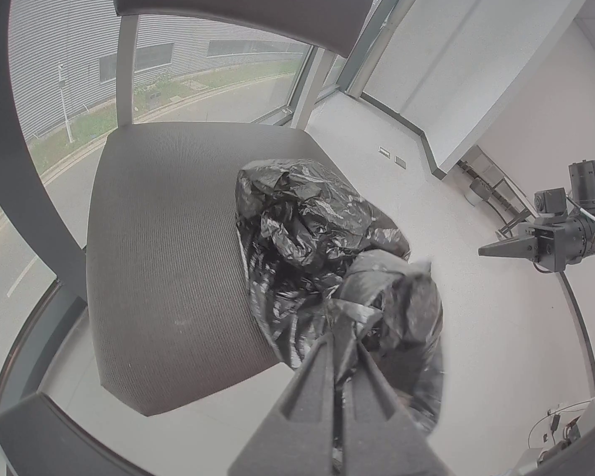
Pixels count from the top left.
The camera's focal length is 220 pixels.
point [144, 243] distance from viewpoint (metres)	0.193
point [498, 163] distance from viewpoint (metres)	2.072
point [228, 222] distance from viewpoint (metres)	0.242
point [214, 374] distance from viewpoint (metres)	0.156
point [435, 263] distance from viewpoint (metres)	1.049
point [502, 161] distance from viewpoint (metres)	2.037
